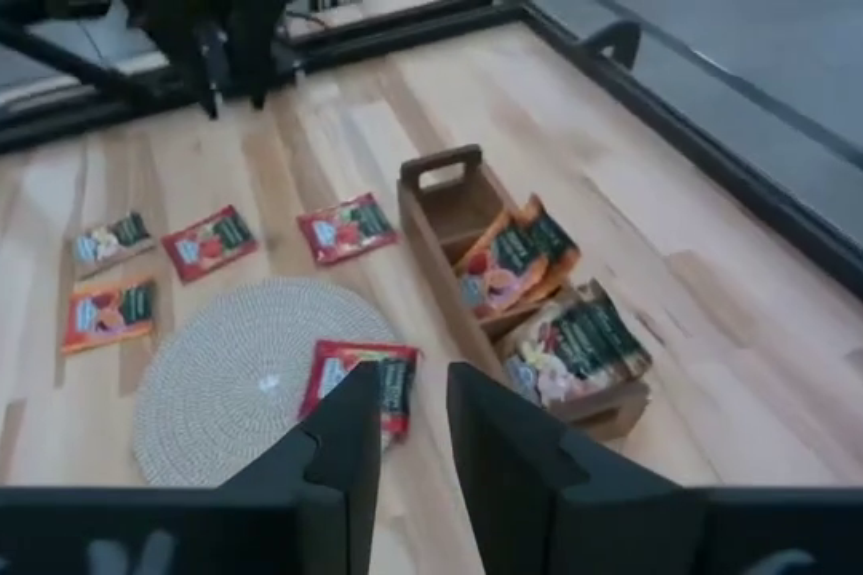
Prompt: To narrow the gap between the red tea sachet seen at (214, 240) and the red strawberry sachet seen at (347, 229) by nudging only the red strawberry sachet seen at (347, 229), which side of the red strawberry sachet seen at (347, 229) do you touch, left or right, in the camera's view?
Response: Right

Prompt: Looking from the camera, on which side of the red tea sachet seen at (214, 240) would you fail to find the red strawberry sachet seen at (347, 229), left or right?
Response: Left

